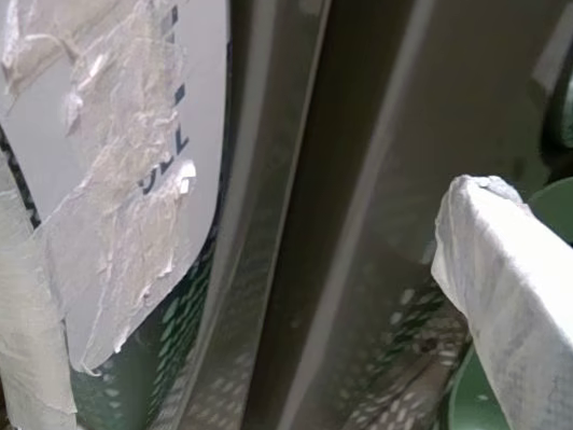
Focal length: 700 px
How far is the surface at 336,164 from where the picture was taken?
Approximately 26.0cm.
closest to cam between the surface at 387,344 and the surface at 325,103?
The surface at 325,103.
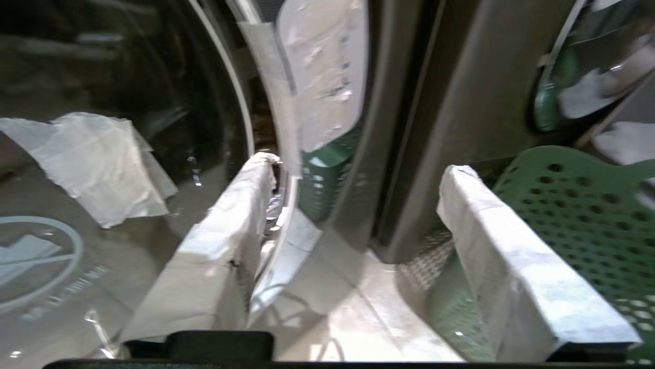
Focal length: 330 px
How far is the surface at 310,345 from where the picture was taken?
Approximately 59.9cm.
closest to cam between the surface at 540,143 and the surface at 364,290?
The surface at 540,143.
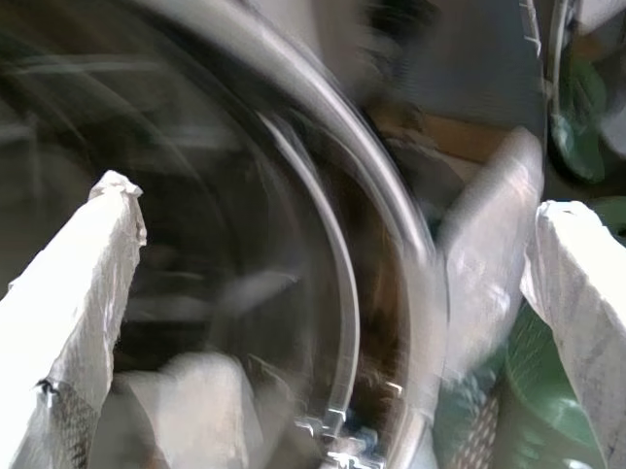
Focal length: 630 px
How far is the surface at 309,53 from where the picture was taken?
Approximately 28.5cm.
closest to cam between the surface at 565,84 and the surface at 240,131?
The surface at 240,131.
